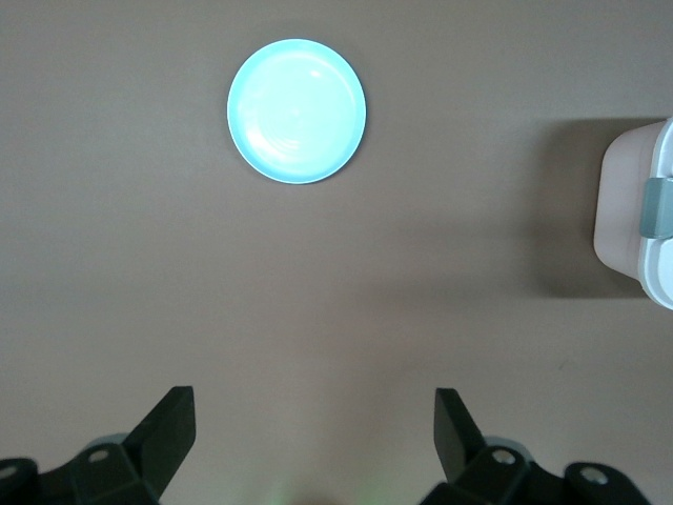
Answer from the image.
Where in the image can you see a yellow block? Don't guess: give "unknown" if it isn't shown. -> unknown
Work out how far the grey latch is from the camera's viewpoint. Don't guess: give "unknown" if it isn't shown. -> 43cm
